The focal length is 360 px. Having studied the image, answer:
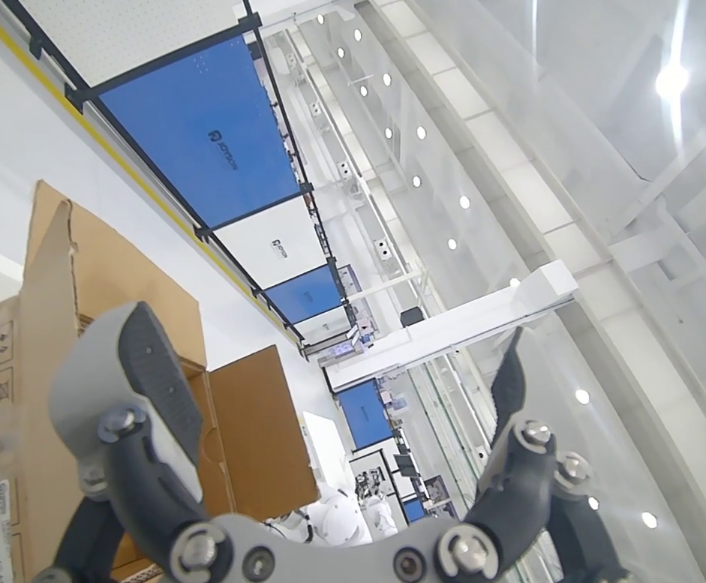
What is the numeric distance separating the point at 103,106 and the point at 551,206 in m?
5.114

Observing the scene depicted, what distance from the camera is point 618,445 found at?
4.850 m

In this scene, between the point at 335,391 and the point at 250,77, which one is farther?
the point at 335,391

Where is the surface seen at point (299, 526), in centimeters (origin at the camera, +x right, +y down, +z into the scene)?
(-8.5, 37.9, 54.7)

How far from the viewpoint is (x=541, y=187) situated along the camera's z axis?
510.6cm

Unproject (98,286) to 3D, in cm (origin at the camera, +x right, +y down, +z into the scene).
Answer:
(-25.3, -0.6, 33.9)

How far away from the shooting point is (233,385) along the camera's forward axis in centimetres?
52.7

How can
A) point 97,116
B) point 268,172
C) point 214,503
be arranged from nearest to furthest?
point 214,503 < point 97,116 < point 268,172

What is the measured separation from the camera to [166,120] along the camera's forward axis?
229.0cm

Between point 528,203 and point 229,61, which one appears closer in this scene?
point 229,61

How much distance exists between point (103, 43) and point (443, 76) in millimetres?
5266

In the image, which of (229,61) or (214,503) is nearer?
(214,503)

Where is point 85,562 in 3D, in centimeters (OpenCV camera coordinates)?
(-5.6, 5.7, 6.6)

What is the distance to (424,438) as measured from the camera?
6.903m

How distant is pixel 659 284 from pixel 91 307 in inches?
220.69

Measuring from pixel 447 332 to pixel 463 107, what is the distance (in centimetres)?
346.3

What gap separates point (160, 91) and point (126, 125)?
1.072ft

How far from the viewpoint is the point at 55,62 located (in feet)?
6.087

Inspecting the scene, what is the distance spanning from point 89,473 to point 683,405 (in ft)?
19.172

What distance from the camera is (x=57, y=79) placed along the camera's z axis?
1.846 m

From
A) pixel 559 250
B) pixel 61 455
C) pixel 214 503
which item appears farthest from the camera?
pixel 559 250

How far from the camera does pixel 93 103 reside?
2.039 m

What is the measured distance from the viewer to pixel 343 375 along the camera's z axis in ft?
20.692
